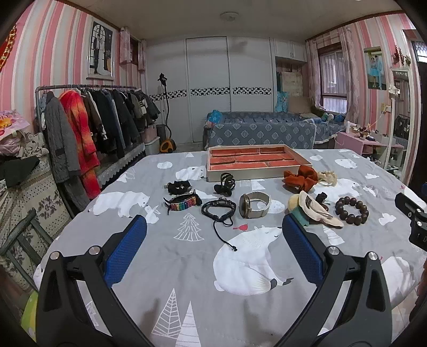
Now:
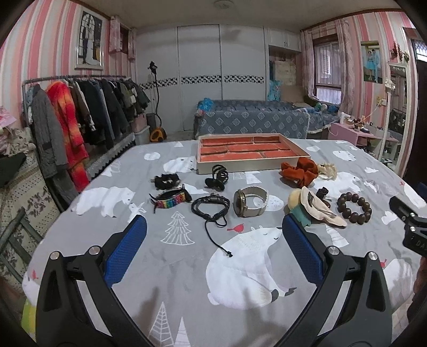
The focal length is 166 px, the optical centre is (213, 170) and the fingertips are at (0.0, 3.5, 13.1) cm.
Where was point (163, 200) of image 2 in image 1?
[176, 203]
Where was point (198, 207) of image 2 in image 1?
[208, 210]
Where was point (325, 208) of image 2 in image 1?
[323, 210]
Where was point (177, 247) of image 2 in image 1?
[188, 243]
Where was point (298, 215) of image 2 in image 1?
[297, 216]
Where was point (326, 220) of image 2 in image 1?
[323, 221]
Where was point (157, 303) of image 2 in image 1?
[168, 290]
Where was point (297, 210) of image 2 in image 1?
[295, 211]
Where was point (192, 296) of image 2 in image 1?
[200, 283]
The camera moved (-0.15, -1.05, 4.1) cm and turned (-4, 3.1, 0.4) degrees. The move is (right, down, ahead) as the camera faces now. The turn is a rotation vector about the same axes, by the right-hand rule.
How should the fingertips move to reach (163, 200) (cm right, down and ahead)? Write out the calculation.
In image 1: (176, 203)
Lens distortion: small
With the camera's turn undone = (176, 203) rotated by (4, -3.1, -0.4) degrees = (167, 192)
Parallax in y = 192 − 200 = -8 px, too small to triangulate
Depth ≈ 31.3 cm
Right of the camera ≈ -9.8 cm
Down from the camera ≈ 5.9 cm
Offset = (right, down, depth) − fingertips = (-9.8, 5.9, 31.3) − (0.0, 3.5, 13.1) = (-9.8, 2.4, 18.2) cm
Would closing now pinch that exact spot? no
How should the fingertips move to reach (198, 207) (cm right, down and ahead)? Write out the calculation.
In image 1: (208, 210)
Lens distortion: small
With the camera's turn undone = (208, 210) rotated by (4, -3.1, -0.4) degrees = (199, 198)
Parallax in y = 198 − 207 = -9 px, too small to triangulate
Depth ≈ 31.5 cm
Right of the camera ≈ -2.8 cm
Down from the camera ≈ 7.3 cm
Offset = (right, down, depth) − fingertips = (-2.8, 7.3, 31.5) − (0.0, 3.5, 13.1) = (-2.8, 3.8, 18.4) cm
Would closing now pinch that exact spot? no
